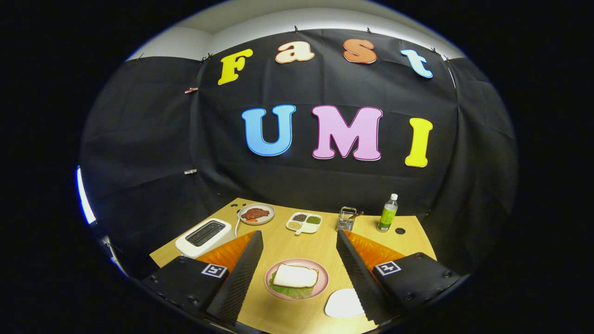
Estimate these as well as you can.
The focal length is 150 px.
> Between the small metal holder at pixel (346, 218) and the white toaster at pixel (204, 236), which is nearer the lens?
white toaster
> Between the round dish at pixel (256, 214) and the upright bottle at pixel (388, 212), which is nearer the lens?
upright bottle
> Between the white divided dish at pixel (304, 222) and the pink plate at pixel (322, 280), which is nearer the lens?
pink plate
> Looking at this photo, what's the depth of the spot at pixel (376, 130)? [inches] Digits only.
25.6
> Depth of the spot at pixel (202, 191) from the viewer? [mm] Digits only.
994
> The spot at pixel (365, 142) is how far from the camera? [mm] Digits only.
683
